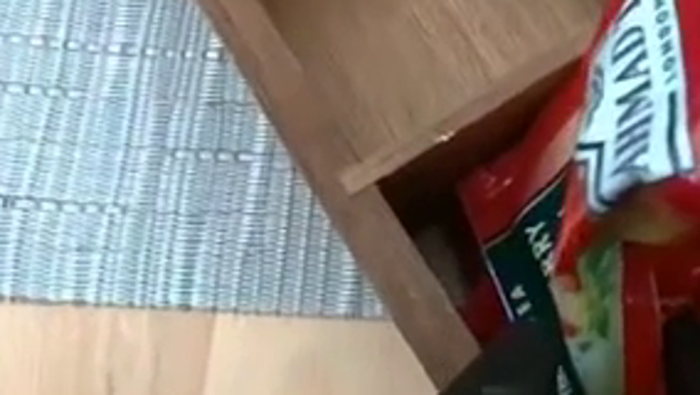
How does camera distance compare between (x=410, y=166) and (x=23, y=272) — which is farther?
(x=23, y=272)

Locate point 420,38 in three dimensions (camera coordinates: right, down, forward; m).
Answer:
(0.015, -0.033, 0.167)

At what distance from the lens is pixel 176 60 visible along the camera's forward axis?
0.18 m

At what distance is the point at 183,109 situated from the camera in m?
0.18

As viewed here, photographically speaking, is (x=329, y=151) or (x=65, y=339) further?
(x=65, y=339)

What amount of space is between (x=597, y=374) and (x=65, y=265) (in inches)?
4.58

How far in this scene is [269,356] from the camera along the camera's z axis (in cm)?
16.0

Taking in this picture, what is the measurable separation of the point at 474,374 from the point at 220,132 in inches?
4.12

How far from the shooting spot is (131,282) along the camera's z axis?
6.66 inches

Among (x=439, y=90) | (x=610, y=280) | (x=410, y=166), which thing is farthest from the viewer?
(x=439, y=90)

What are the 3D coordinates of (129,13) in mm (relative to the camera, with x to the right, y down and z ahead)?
(-46, -39, 186)

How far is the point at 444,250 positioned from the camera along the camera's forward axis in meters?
0.14

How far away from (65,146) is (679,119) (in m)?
0.14

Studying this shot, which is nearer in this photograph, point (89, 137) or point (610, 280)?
point (610, 280)

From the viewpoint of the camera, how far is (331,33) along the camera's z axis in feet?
0.56

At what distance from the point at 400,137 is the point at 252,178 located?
0.03 meters

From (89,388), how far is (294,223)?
1.92 inches

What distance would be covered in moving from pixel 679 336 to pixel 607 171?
26 mm

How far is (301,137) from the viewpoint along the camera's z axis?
126mm

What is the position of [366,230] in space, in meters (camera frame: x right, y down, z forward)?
(0.003, 0.005, 0.120)

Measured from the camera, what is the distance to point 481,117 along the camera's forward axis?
12.2 centimetres

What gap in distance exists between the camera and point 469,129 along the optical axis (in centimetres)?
12.3

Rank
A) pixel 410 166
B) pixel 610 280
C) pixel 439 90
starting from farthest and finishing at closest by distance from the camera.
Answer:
1. pixel 439 90
2. pixel 410 166
3. pixel 610 280
